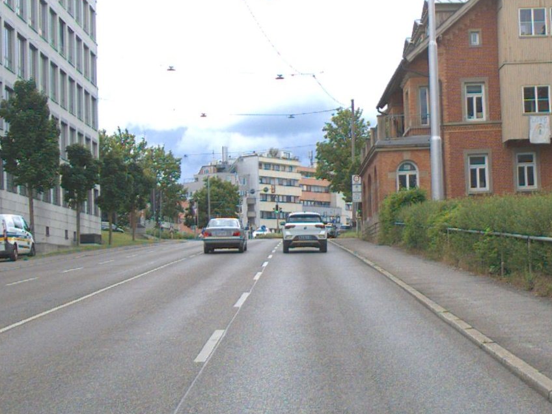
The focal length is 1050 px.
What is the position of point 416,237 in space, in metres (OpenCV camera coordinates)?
(4.82, 1.02, 35.67)

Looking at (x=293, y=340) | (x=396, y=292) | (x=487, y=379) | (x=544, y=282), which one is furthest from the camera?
(x=396, y=292)

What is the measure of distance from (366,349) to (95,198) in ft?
217

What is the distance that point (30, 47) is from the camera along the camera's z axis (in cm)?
6390

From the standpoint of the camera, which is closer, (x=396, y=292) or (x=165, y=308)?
(x=165, y=308)

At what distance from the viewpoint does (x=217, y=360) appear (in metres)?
11.0

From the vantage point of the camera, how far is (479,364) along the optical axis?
1051cm

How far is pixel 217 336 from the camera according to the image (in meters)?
13.0

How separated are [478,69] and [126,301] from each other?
115ft

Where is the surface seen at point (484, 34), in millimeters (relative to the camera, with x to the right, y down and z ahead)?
(10130, -7997, 50655)

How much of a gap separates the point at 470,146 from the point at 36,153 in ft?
72.6

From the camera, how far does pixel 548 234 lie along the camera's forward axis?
17.7 meters

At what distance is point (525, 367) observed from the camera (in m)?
9.85

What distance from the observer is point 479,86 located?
1999 inches

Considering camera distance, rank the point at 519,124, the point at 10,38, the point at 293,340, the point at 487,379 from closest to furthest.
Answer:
1. the point at 487,379
2. the point at 293,340
3. the point at 519,124
4. the point at 10,38

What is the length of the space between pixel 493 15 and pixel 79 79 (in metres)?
37.3

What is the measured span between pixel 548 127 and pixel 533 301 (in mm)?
34548

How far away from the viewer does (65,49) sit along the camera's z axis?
7425 cm

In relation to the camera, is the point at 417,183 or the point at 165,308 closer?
the point at 165,308

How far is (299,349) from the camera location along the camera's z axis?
11.8 m

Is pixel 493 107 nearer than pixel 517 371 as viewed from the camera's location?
No

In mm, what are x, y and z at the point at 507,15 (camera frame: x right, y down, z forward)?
(10964, -8636, 49346)

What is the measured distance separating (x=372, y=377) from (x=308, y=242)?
31.1 metres
